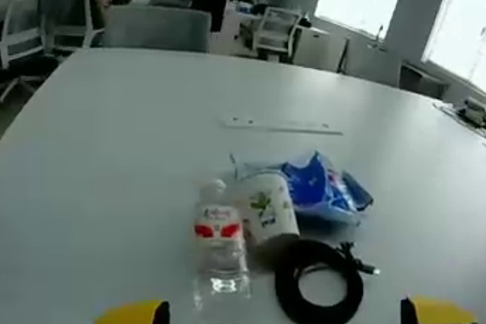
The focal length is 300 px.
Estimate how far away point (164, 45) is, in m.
1.017
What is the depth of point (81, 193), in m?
0.321
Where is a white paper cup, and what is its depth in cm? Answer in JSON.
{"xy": [263, 200], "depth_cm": 32.5}
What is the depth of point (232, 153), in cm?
50.1
